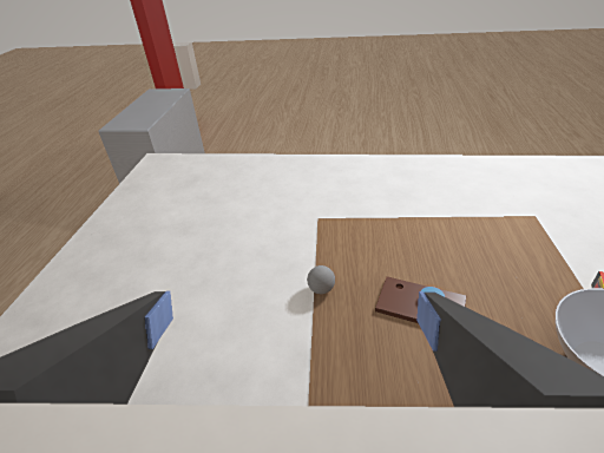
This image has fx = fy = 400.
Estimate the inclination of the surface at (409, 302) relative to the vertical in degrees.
90°.
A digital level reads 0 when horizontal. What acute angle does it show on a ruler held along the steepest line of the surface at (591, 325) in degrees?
53°.
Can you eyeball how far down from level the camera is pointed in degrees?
38°.
